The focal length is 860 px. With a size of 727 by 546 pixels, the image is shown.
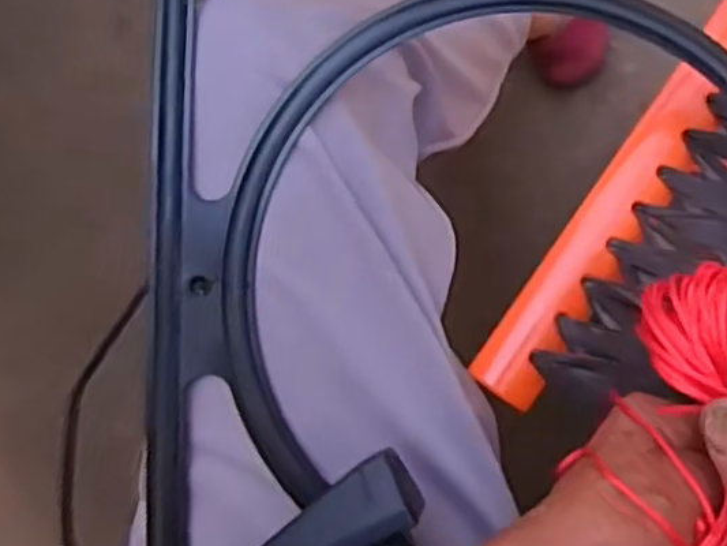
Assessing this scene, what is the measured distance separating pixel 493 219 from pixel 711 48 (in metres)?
0.41

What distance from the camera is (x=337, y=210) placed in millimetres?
379

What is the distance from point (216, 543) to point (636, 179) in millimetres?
259

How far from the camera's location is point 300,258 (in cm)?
37.7

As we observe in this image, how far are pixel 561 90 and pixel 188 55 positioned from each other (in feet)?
1.54

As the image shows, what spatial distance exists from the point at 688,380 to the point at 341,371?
14.8cm

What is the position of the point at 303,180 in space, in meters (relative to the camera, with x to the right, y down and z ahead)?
(-0.025, -0.040, 0.373)

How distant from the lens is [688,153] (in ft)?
1.39

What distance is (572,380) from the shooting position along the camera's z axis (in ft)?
1.39

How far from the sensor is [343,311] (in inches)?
15.12

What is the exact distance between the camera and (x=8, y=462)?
0.83 m

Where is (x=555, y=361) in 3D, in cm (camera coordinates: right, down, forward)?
(9.6, 4.3, 42.4)

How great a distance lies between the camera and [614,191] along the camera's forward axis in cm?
42.4

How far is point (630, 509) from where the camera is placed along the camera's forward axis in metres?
0.32

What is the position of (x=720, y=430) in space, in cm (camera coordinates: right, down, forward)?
(12.0, 5.2, 28.3)

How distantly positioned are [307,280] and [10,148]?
1.840 feet

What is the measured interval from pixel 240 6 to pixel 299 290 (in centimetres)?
12.8

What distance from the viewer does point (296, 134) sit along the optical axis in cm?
37.0
